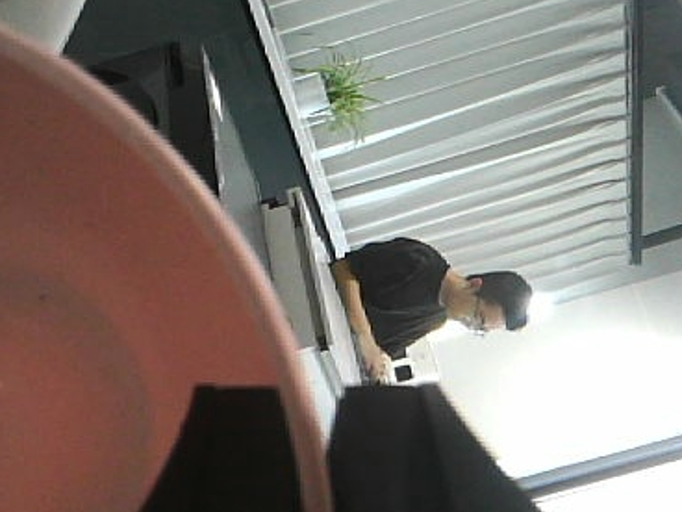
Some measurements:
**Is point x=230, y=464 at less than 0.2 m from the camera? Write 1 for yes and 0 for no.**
1

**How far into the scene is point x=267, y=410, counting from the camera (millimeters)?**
111 mm

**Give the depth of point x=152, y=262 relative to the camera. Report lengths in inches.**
6.0 in

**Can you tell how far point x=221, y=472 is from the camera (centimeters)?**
10.0 cm

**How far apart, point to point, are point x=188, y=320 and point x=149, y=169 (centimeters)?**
2.9 cm

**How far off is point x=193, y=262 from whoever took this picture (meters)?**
0.145 m

